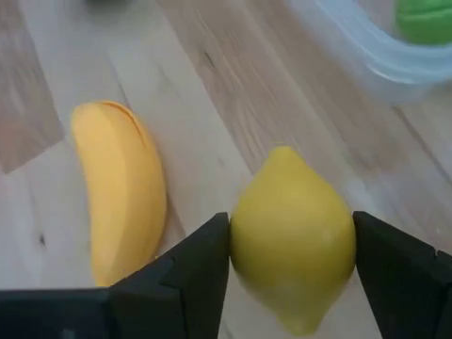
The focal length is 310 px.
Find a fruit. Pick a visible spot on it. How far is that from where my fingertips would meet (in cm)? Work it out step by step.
Where the fingertips would meet: pixel (292, 223), depth ≈ 10.9 cm
Fruit: pixel (293, 229), depth ≈ 8.8 cm
Ahead = object depth - fingertip depth = 8.8 - 10.9 = -2.1 cm
Right of the fingertips ≈ -0.2 cm
Down from the fingertips ≈ -0.2 cm
Total distance = √(ahead² + right² + down²) = √((-2.1)² + (-0.2)² + (-0.2)²) = 2.1 cm
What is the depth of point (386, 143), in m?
0.147
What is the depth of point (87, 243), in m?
0.164
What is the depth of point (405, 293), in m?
0.071
